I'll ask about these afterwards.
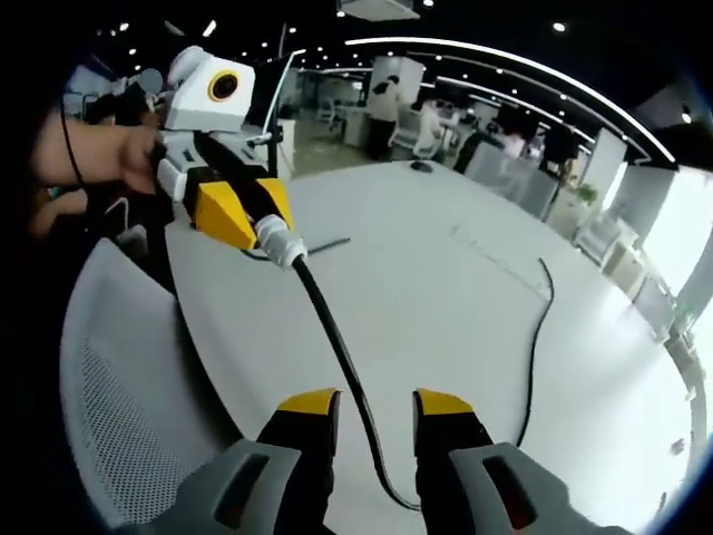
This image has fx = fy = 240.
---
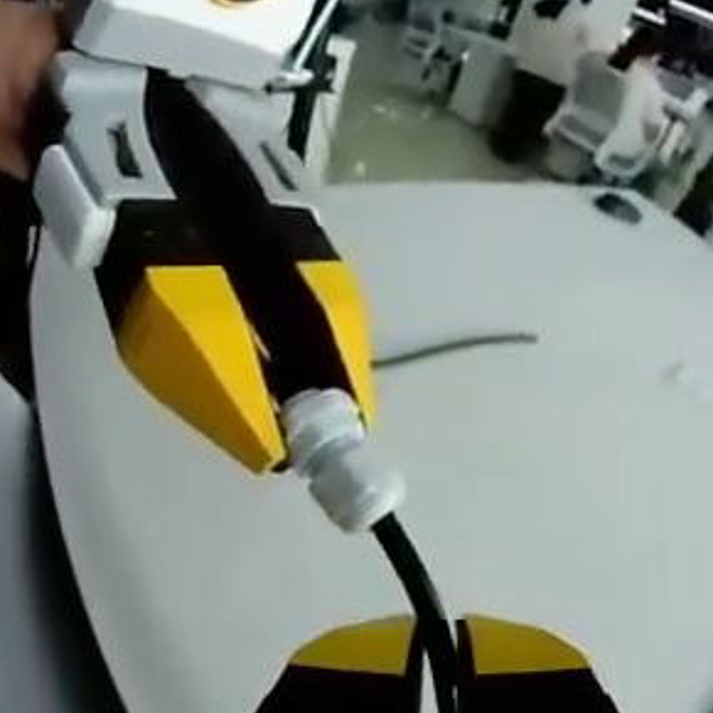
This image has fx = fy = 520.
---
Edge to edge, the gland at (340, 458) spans 1.5 cm.
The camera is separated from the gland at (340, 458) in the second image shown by 10.4 cm.
